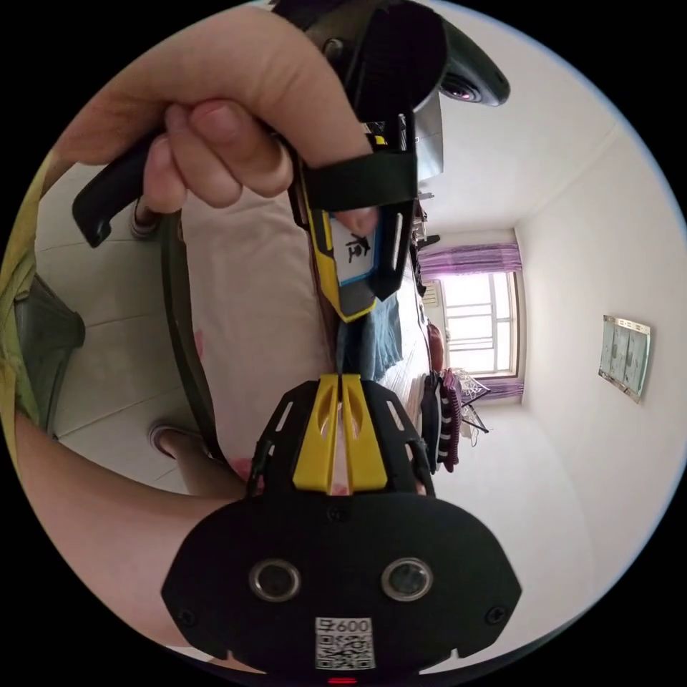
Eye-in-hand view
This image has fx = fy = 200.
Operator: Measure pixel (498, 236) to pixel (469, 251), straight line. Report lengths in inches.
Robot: Roughly 36.6 in.
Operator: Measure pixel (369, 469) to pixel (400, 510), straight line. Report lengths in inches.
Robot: Roughly 0.8 in.
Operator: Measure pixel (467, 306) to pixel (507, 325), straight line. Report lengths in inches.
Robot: Roughly 46.8 in.
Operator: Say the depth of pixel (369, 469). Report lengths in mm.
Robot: Depth: 63 mm.
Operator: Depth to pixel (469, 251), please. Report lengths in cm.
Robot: The camera is 385.6 cm from pixel (469, 251).
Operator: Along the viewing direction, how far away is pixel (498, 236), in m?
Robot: Its depth is about 3.461 m.
